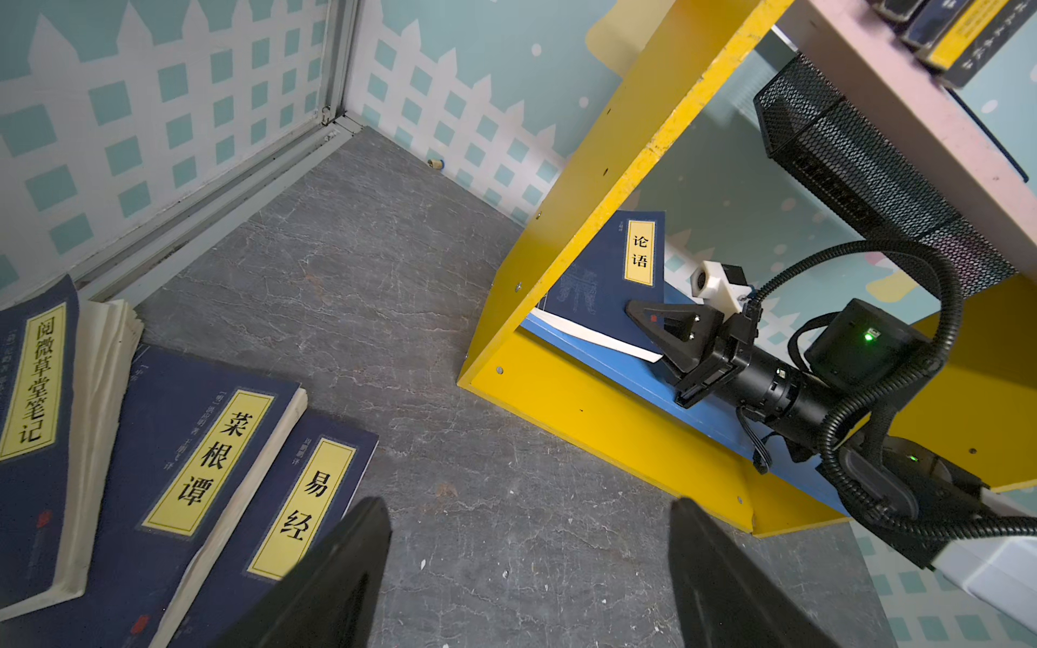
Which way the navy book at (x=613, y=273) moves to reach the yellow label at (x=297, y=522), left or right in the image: left.
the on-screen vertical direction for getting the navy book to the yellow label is down
